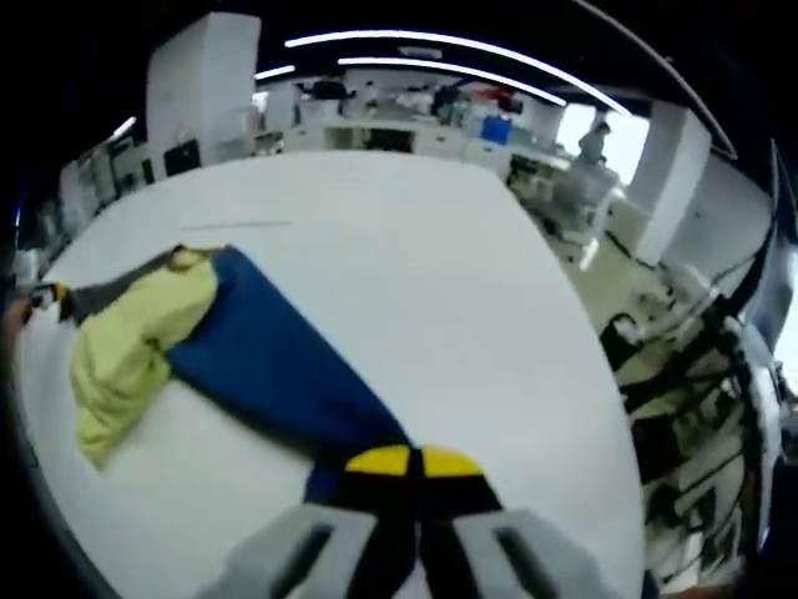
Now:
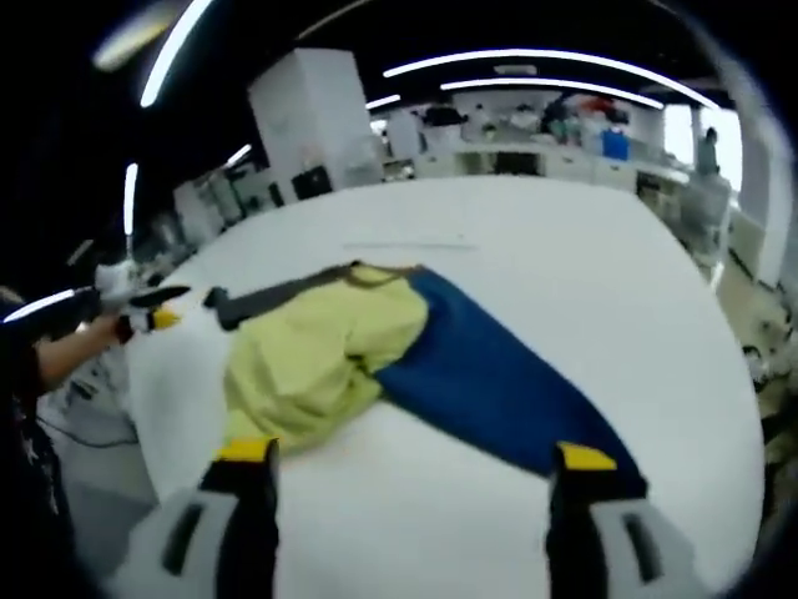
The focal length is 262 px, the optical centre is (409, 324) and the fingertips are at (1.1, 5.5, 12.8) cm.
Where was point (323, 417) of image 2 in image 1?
[129, 399]
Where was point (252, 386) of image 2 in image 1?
[86, 378]
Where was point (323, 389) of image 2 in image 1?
[123, 373]
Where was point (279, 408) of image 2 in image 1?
[103, 397]
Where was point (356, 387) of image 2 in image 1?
[154, 369]
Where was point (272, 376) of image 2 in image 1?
[94, 365]
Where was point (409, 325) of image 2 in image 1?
[195, 305]
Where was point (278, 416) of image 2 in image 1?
[104, 404]
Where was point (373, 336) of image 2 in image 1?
[163, 318]
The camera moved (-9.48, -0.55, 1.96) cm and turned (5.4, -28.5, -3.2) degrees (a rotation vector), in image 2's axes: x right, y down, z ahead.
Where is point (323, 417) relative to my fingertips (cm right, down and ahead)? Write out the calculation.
In image 1: (129, 399)
Lens distortion: too large to triangulate
Depth by eye ~ 20.3 cm
Right of the camera ~ -7.2 cm
Down from the camera ~ 7.8 cm
From the fingertips = (right, down, depth) - fingertips = (-7.2, 7.8, 20.3) - (1.1, 5.5, 12.8) = (-8.3, 2.3, 7.5) cm
Between the fingers? no
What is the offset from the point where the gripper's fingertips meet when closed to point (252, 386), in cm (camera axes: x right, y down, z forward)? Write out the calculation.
In image 1: (86, 378)
Lens distortion: too large to triangulate
Depth by eye ~ 22.1 cm
Right of the camera ~ -15.5 cm
Down from the camera ~ 6.1 cm
From the fingertips = (right, down, depth) - fingertips = (-15.5, 6.1, 22.1) - (1.1, 5.5, 12.8) = (-16.6, 0.6, 9.3) cm
Between the fingers? no
